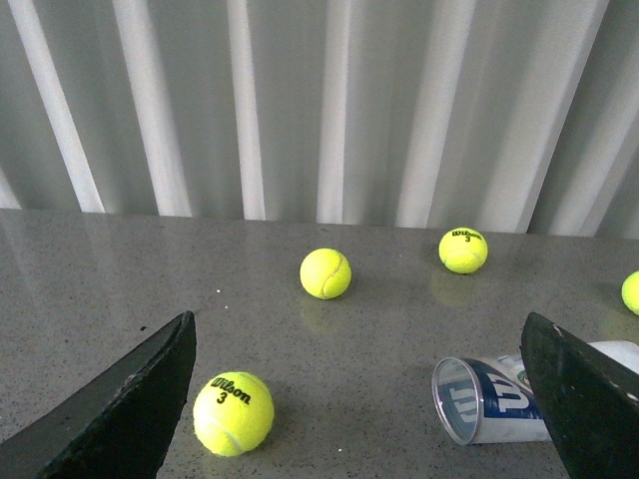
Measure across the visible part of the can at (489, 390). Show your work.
Actual size ≈ 6.8 cm
Edges: (488, 358), (492, 443)
Apparent size = √((492 - 488)² + (443 - 358)²) = 85 px
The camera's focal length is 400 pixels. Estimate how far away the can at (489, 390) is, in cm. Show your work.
Depth = focal length × actual size / apparent size = 400 × 6.8 / 85 = 32.0 cm
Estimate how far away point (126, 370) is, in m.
0.076
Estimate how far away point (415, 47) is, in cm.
57.6
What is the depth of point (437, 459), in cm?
35.1
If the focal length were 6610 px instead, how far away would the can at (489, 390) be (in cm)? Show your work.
Depth = focal length × actual size / apparent size = 6610 × 6.8 / 85 = 528.8 cm
